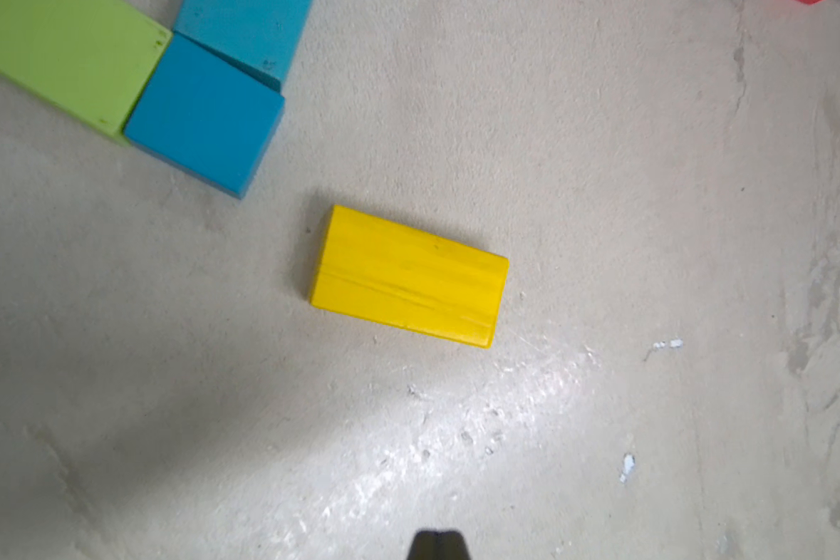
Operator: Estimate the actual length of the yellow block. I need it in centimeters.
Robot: 5.7
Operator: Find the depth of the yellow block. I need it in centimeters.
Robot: 14.4
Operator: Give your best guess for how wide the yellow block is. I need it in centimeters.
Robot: 2.8
